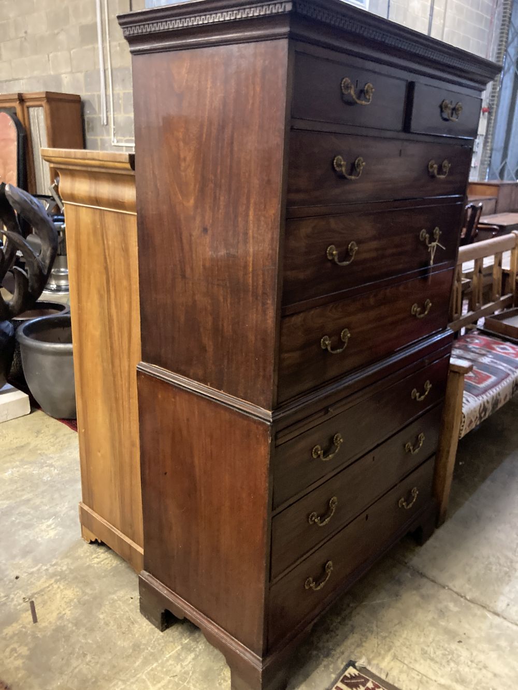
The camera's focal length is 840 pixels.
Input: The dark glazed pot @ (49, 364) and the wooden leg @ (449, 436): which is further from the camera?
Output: the dark glazed pot
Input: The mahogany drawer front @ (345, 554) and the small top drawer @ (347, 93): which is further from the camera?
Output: the mahogany drawer front
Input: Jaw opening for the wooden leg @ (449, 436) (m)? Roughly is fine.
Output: 0.06 m
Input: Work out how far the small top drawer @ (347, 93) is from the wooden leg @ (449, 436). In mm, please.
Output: 1423 mm
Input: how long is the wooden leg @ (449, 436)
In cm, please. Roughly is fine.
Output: 59 cm
